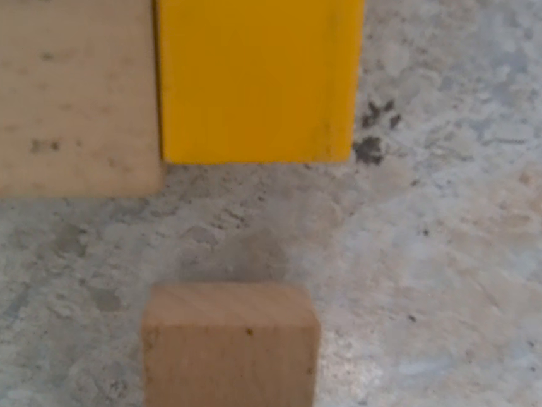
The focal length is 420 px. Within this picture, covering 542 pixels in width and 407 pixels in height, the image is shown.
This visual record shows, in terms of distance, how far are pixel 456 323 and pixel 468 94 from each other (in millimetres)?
44

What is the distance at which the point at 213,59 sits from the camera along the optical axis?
2.41 inches

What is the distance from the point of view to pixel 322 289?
3.41 inches

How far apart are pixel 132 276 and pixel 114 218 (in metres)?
0.01

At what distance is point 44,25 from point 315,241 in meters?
0.06

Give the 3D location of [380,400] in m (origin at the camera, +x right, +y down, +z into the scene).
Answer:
(0.024, 0.042, 0.095)

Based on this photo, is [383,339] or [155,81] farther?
[383,339]

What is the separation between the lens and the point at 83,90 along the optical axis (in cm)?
5.9

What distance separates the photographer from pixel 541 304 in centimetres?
9.4

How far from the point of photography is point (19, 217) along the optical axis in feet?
0.24

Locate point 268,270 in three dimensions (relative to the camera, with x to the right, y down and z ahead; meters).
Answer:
(-0.001, 0.013, 0.083)

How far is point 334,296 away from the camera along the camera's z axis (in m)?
0.09

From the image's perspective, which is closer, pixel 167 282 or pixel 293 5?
pixel 293 5

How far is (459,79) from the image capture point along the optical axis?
0.265ft

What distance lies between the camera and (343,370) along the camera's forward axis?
0.302 feet

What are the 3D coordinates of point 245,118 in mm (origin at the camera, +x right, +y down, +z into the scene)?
(-4, -11, 64)

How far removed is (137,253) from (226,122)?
32 mm

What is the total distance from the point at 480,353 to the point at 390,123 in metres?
0.05

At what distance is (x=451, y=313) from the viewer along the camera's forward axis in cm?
9.2

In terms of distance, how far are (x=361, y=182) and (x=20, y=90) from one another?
59mm
